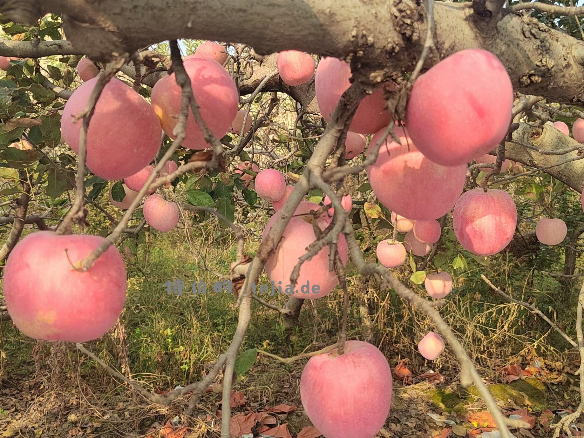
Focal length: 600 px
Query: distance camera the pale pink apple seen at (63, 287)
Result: about 15.7 inches
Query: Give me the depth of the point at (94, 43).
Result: about 14.8 inches
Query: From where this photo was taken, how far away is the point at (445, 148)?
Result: about 15.6 inches
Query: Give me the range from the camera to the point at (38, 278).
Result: about 15.8 inches
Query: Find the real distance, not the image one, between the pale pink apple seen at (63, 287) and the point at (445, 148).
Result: about 10.7 inches
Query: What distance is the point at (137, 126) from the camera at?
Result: about 17.5 inches
